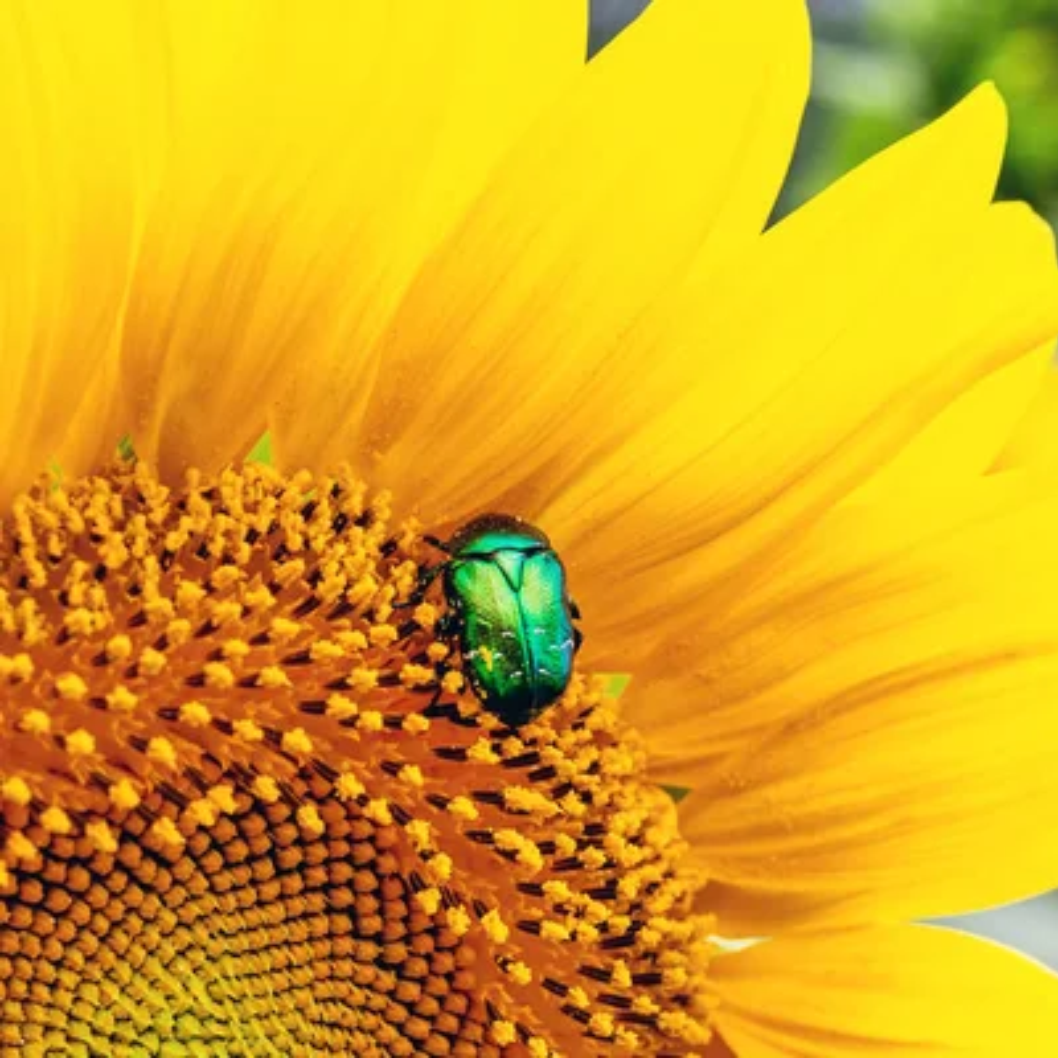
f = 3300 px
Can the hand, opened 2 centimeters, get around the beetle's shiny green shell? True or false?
true
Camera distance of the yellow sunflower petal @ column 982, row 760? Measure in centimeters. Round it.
approximately 29 centimeters
